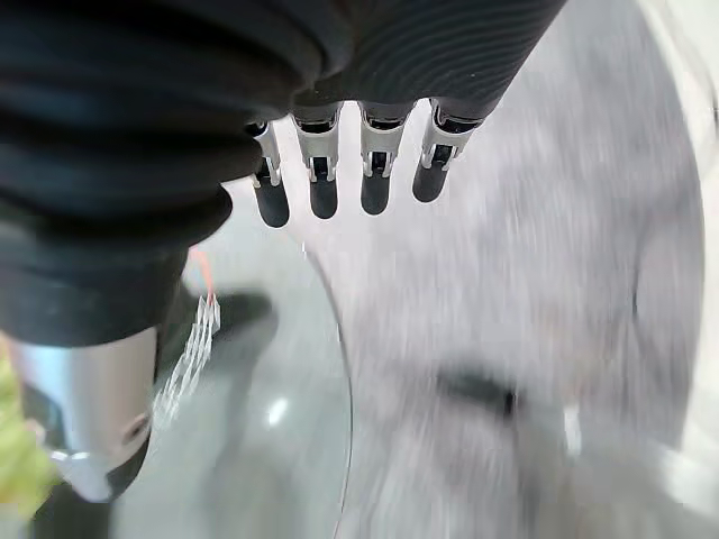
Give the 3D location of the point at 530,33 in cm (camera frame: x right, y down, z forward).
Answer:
(3.6, -4.9, 6.8)

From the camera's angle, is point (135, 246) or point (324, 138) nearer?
point (135, 246)

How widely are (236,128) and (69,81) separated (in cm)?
2.5

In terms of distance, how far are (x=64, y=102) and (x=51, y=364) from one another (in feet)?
0.126

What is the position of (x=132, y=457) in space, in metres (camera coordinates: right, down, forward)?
(-0.044, 0.035, 0.074)

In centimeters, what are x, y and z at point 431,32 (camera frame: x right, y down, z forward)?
(1.7, -5.0, 6.9)

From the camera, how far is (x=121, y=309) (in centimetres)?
5.6

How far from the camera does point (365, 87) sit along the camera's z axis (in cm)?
8.3

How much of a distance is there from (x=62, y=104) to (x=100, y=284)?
2.3 cm

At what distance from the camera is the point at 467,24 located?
6.7 centimetres

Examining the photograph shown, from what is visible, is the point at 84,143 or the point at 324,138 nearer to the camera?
the point at 84,143

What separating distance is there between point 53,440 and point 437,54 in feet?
0.344

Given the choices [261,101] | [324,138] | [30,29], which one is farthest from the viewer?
[324,138]

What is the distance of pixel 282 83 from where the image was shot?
0.061 m

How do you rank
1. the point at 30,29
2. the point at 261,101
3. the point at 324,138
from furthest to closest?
1. the point at 324,138
2. the point at 261,101
3. the point at 30,29

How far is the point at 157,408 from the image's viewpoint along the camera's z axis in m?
0.387

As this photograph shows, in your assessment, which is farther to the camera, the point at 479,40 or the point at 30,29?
the point at 479,40

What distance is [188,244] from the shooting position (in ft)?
0.200

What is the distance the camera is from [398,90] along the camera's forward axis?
8.6cm

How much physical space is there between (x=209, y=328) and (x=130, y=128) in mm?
399

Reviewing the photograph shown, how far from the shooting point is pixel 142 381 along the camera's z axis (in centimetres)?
6.8

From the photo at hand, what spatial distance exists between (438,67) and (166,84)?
0.061 meters

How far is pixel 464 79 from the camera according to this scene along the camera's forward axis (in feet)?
0.275
